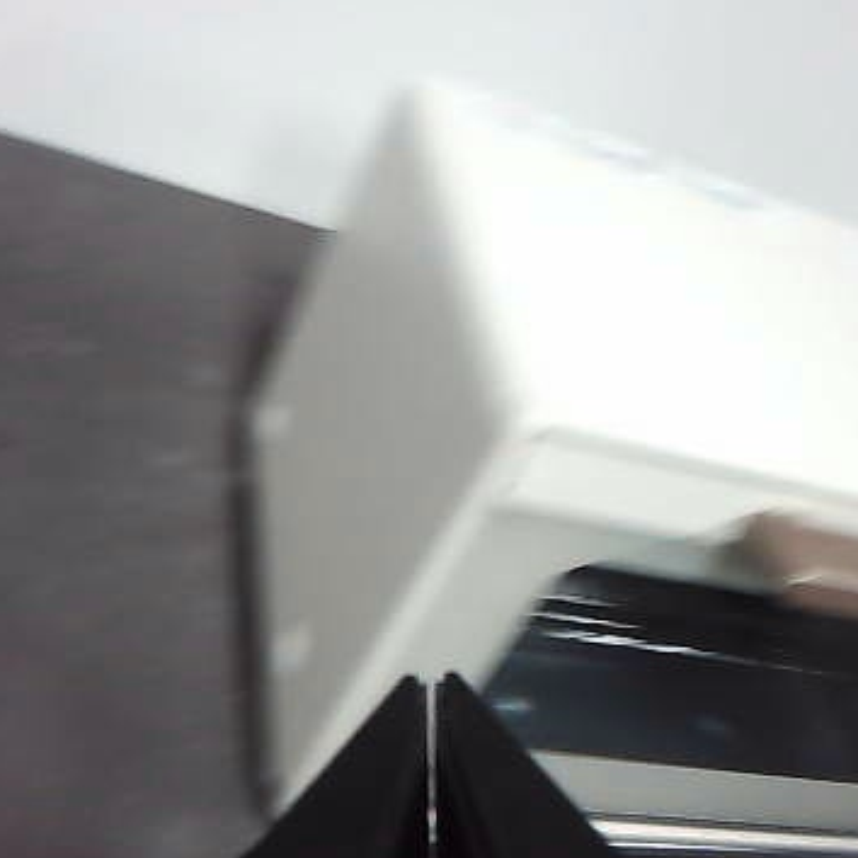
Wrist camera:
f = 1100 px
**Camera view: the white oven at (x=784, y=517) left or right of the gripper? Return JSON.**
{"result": "right"}

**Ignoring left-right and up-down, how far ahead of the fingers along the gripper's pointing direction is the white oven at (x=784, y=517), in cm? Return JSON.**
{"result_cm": 17.2}

